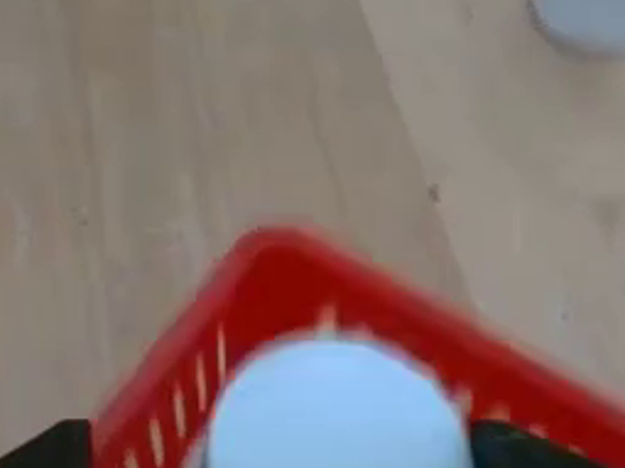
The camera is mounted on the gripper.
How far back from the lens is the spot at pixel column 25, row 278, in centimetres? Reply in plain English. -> Somewhere near 18.7cm.
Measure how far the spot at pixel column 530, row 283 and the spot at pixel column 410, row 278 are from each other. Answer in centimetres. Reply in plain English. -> Straight line: 3.3cm.
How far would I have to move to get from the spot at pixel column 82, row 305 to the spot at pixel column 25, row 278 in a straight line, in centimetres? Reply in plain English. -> Looks like 1.6cm.
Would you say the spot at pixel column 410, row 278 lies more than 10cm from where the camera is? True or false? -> True
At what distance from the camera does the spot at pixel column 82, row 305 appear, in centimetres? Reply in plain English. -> Roughly 18.6cm.
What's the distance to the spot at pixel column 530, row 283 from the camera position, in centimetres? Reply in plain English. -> Roughly 22.0cm from the viewpoint.
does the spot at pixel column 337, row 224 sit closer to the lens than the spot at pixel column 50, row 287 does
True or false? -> False
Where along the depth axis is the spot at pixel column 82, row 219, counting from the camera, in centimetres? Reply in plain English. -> It's 20.1cm away.
